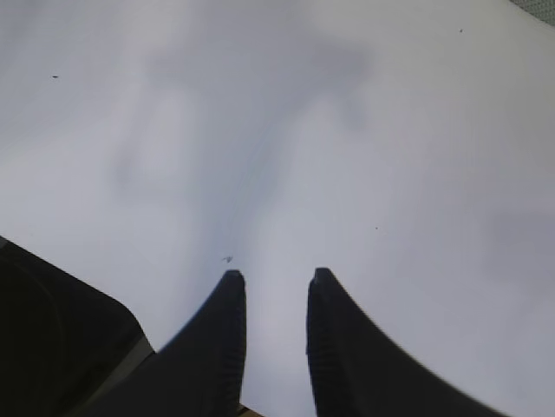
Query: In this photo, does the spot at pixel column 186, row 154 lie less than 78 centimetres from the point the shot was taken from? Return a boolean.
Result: True
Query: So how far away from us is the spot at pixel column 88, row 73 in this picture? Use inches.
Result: Its depth is about 13.0 inches.
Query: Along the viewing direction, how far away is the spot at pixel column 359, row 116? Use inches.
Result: Roughly 13.5 inches.
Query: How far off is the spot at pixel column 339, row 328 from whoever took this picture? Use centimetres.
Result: About 8.5 centimetres from the camera.
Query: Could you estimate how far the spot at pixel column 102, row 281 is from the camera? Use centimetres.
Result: The spot at pixel column 102, row 281 sits about 34.1 centimetres away.
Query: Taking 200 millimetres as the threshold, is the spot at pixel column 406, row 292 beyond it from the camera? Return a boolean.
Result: True
